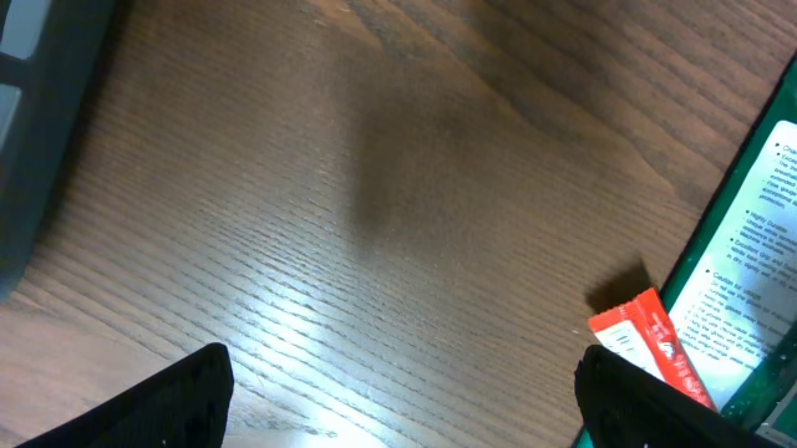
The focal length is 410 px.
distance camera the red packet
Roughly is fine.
Somewhere near 19 cm.
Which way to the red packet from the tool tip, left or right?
The answer is right.
